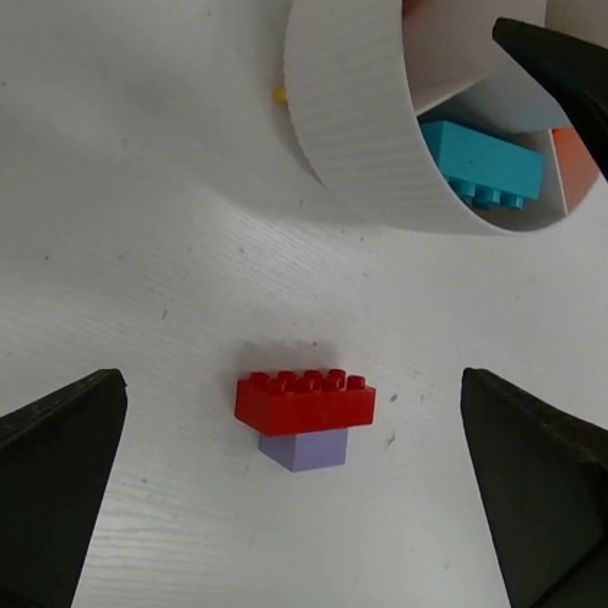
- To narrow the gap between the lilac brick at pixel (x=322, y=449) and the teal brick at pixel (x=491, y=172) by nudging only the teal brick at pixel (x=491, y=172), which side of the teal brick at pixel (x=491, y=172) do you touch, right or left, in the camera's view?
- right
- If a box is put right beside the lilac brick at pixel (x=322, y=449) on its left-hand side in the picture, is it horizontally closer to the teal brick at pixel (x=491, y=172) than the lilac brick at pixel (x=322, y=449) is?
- no
